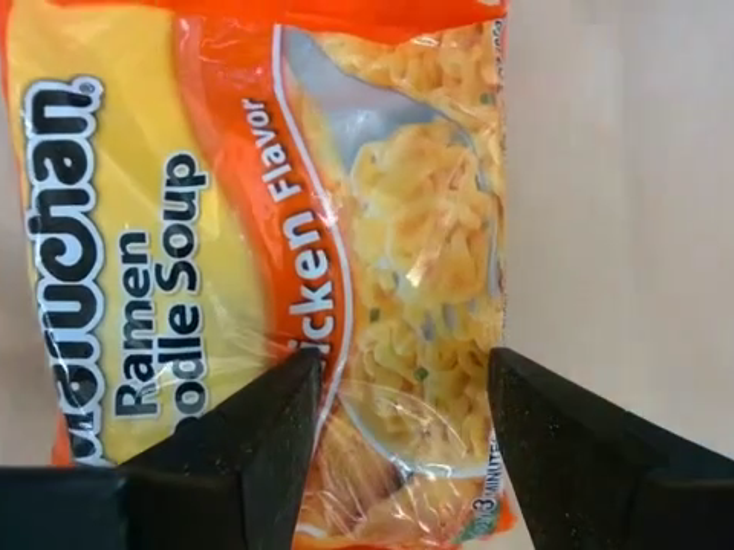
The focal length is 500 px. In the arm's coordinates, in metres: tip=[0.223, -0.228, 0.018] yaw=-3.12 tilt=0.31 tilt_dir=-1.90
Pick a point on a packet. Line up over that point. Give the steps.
Packet: at (260, 138)
Spot straight below the gripper: (392, 356)
Gap right in the picture ~ -0.031 m
Gap up in the picture ~ 0.052 m
Picture right, in the arm's axes = (cos(yaw), sin(yaw)) = (cos(-3.12), sin(-3.12)) = (-1.000, -0.022)
Picture up, in the arm's axes = (-sin(yaw), cos(yaw)) = (0.022, -1.000)
Move = gap right * picture right + gap up * picture up = -0.031 * (-1.000, -0.022) + 0.052 * (0.022, -1.000) = (0.032, -0.051) m
Target = tip + move = (0.223, -0.228) + (0.032, -0.051) = (0.255, -0.279) m
Length of the move = sqrt(0.032**2 + (-0.051)**2) = 0.060 m
Already lined up (within 0.02 m)? 0.060 >= 0.02, so no
